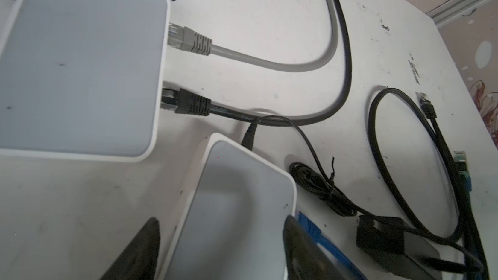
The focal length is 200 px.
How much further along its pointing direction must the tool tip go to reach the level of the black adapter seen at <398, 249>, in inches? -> 1 inch
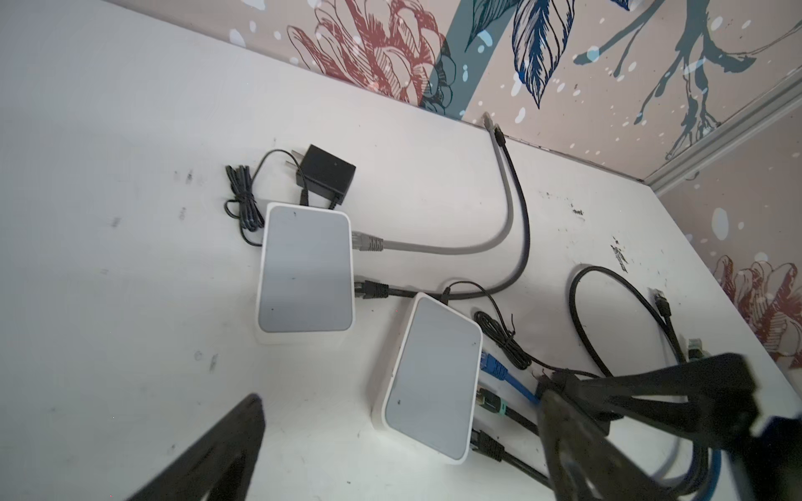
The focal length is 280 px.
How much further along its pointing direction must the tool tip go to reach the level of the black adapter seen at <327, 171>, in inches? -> 8 inches
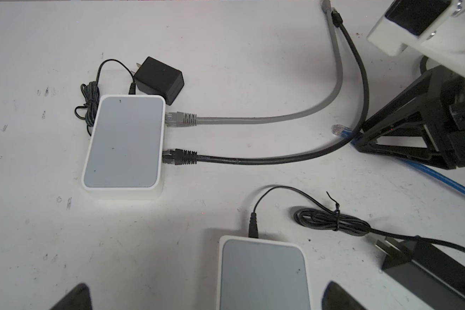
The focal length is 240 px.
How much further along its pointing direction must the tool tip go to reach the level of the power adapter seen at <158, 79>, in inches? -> 9 inches
